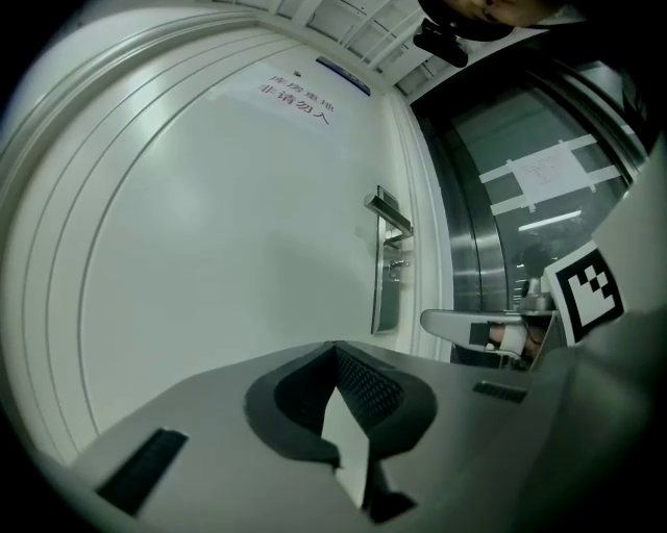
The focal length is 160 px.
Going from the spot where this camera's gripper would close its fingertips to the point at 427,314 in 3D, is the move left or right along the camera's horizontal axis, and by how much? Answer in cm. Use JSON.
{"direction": "right", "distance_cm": 8.9}

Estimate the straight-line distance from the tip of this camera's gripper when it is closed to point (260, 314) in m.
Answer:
0.122

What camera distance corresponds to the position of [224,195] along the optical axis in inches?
6.83

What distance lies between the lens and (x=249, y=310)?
17.4cm

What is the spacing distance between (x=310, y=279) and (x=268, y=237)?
3.25 inches

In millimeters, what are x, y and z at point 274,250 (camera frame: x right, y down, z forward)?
(-80, -21, 203)

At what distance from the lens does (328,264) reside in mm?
247

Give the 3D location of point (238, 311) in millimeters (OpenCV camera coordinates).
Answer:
(-115, 55, 166)

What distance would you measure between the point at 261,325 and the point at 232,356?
52 millimetres

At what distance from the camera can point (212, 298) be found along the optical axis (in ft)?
0.500

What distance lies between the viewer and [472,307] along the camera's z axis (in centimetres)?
41.4

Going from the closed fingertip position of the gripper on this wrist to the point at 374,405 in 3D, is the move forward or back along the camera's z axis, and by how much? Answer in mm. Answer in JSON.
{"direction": "back", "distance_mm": 45}

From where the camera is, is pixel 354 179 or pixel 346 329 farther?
pixel 354 179

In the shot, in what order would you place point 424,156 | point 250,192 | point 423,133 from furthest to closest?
point 423,133
point 424,156
point 250,192

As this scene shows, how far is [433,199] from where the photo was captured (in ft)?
1.384

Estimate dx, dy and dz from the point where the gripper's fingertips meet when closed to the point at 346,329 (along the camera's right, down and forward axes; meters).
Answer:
(0.011, 0.050, 0.134)

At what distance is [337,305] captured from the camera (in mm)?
242

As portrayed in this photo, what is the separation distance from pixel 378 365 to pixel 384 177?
1.468 ft

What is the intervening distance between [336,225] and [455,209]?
58.4 cm

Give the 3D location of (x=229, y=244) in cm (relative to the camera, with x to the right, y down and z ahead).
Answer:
(-12.9, -2.7, 17.2)

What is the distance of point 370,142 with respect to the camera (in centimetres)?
39.3

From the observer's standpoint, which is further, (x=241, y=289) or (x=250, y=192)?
(x=250, y=192)

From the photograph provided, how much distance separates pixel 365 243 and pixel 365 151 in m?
0.274

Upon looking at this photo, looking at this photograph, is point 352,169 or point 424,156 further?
point 424,156

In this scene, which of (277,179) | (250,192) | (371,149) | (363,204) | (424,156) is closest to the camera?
(250,192)

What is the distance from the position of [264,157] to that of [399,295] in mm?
363

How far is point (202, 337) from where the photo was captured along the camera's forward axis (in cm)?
13.8
